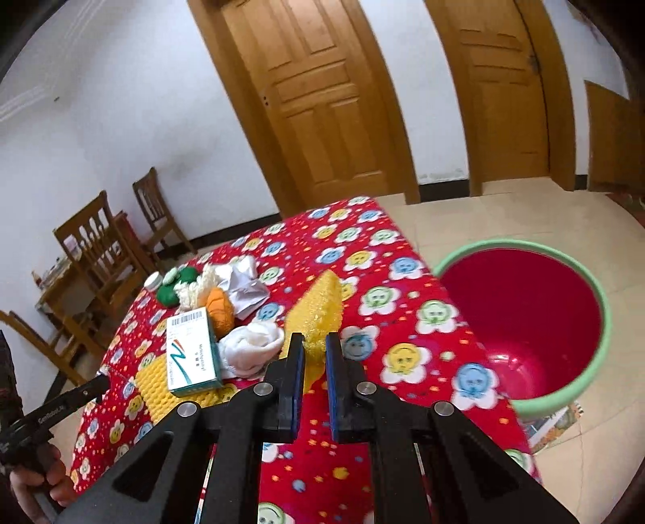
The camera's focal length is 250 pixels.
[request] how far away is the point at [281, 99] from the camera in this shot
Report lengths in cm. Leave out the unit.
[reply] 138.4
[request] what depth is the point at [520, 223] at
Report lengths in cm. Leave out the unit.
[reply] 100.3
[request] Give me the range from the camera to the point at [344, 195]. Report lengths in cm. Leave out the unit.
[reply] 178.4
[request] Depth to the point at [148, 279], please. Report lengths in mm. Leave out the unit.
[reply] 415
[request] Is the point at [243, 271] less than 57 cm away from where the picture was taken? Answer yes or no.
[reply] Yes.
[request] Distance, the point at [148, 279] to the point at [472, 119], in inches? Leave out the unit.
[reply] 65.7
